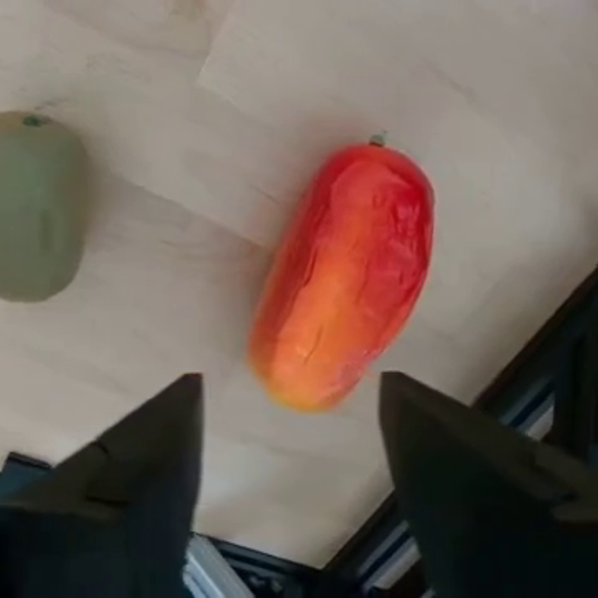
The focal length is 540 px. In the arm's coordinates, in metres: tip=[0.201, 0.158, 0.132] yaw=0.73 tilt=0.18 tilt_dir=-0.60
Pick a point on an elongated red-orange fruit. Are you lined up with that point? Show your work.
Elongated red-orange fruit: pixel (344, 274)
Spot straight below the gripper: (249, 182)
Error right in the picture ~ 0.031 m
Error up in the picture ~ -0.019 m
Picture right, in the arm's axes = (cos(yaw), sin(yaw)) = (cos(0.73), sin(0.73)) = (0.745, 0.667)
Picture up, in the arm's axes = (-sin(yaw), cos(yaw)) = (-0.667, 0.745)
Move = error right * picture right + error up * picture up = 0.031 * (0.745, 0.667) + (-0.019) * (-0.667, 0.745) = (0.036, 0.007) m
New position = tip + move = (0.201, 0.158) + (0.036, 0.007) = (0.237, 0.165) m
Distance to move = sqrt(0.036**2 + 0.007**2) = 0.037 m
Lined up (within 0.02 m)? 0.037 >= 0.02, so no
